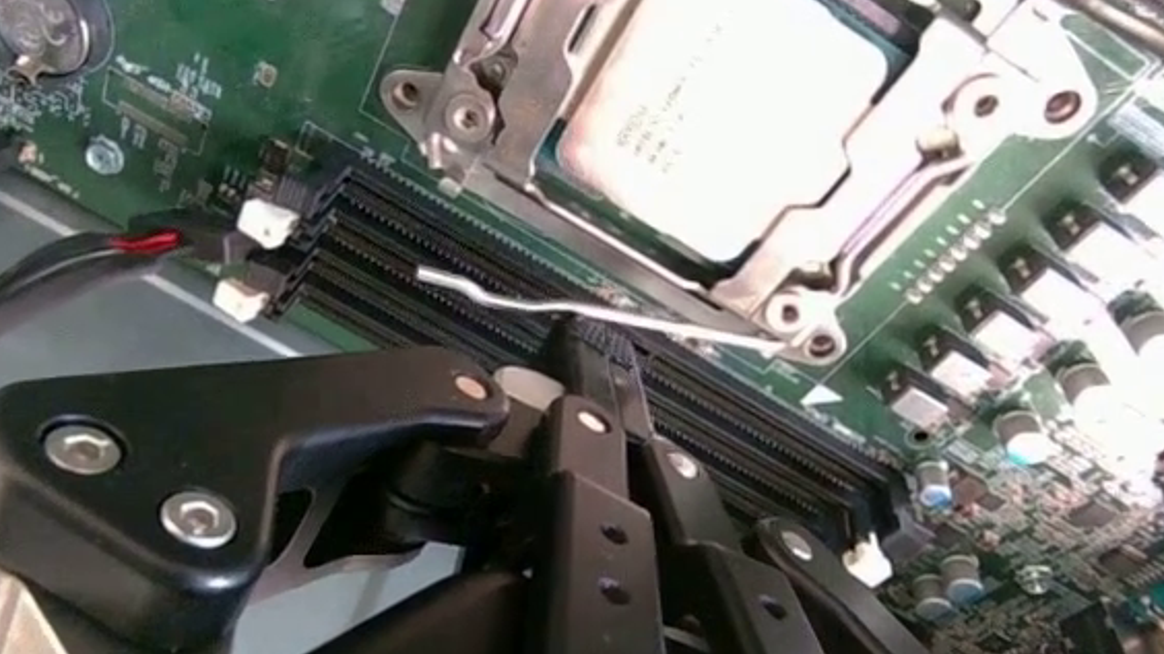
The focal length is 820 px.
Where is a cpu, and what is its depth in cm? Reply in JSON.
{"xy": [725, 83], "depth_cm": 12.9}
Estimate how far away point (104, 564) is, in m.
0.068
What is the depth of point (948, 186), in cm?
13.4
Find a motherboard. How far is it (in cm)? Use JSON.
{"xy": [207, 54], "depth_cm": 15.2}
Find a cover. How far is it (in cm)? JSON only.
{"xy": [512, 42], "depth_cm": 13.4}
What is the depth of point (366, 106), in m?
0.152
